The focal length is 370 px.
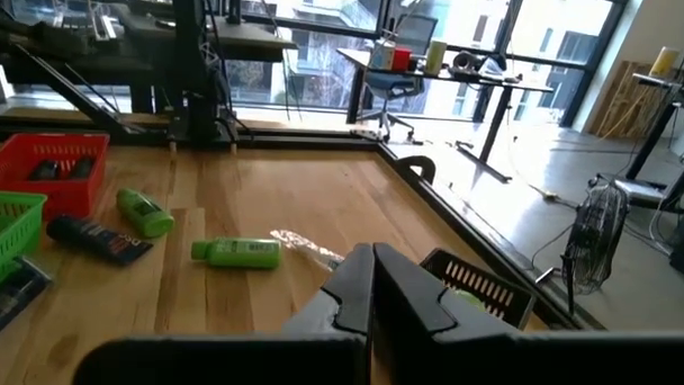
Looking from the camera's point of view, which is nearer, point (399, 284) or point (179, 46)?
point (399, 284)

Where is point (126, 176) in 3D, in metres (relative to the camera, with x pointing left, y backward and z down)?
(0.329, -0.553, -0.025)

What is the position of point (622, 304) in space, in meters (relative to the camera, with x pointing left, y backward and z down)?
(-1.434, -1.837, 0.573)

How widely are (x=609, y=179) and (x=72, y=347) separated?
4052mm

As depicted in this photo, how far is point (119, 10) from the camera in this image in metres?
1.154

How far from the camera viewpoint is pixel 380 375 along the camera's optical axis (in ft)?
1.046

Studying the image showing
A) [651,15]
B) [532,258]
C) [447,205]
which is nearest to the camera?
[447,205]

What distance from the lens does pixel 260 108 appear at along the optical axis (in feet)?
11.811

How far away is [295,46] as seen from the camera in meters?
1.143

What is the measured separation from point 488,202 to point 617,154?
2.790 m

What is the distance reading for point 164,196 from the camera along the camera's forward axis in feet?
1.707

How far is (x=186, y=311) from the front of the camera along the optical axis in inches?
13.70

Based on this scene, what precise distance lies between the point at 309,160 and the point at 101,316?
458 mm

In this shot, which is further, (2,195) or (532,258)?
(532,258)

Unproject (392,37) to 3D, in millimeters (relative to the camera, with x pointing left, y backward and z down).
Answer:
(-468, -3388, -1445)

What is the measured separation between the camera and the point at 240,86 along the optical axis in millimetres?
3496

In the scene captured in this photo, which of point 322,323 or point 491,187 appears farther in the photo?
point 491,187

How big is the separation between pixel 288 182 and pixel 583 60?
5.263 m

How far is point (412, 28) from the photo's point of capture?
3434mm

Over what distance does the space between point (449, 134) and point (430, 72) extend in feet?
5.020

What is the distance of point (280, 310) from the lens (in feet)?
1.208

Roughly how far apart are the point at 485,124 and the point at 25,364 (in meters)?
4.566

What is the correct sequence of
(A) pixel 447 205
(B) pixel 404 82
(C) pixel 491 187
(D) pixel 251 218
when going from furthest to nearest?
(B) pixel 404 82 > (C) pixel 491 187 > (A) pixel 447 205 > (D) pixel 251 218
